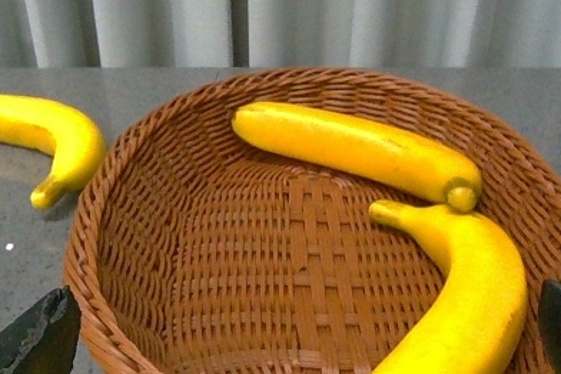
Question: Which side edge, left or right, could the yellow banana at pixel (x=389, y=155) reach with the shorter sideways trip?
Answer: Right

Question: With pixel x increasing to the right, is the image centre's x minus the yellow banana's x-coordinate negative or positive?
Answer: Negative

